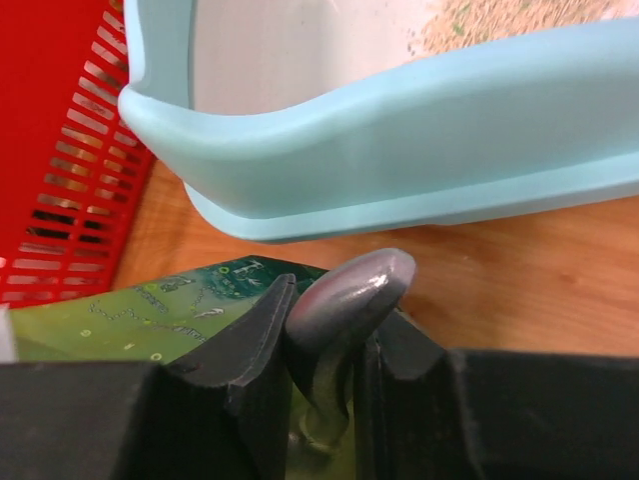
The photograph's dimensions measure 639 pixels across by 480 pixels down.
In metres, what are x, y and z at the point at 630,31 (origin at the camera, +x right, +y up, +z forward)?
(0.104, 0.069, 0.140)

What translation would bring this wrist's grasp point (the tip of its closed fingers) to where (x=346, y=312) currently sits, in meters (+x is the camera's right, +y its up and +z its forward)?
(0.011, 0.003, -0.066)

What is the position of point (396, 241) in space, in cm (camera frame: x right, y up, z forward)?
(5.8, -0.1, 32.4)

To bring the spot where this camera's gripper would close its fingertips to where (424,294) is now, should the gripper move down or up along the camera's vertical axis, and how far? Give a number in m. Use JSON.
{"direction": "down", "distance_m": 0.022}

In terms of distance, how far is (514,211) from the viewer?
0.202 meters

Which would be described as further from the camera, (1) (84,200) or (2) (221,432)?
(1) (84,200)

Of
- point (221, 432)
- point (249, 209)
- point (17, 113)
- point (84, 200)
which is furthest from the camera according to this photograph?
point (84, 200)

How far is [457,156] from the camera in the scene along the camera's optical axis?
18.9 cm

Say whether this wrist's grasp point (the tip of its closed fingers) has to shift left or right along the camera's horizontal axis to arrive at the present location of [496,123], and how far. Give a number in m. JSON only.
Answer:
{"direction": "right", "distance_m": 0.076}

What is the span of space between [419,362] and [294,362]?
1.27 inches

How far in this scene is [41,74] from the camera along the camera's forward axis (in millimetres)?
342

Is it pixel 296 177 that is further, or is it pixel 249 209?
pixel 249 209

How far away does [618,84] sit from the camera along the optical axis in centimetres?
14.9

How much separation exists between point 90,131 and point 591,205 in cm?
40.9

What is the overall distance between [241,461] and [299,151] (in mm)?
147

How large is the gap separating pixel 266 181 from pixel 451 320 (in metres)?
0.164

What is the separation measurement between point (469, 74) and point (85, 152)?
0.365 m

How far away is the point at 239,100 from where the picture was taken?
0.365 meters

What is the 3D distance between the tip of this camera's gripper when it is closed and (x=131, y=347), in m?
0.083

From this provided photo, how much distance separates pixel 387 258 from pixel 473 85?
10.6 cm

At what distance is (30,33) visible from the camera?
1.075 ft

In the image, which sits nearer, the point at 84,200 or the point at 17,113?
the point at 17,113

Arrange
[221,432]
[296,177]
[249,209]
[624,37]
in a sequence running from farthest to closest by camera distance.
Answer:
[249,209] > [296,177] > [624,37] > [221,432]

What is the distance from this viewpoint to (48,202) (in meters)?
0.384

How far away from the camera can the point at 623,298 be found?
0.819 ft

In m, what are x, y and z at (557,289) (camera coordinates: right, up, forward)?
(0.150, -0.031, 0.267)

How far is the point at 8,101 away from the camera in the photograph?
0.326 meters
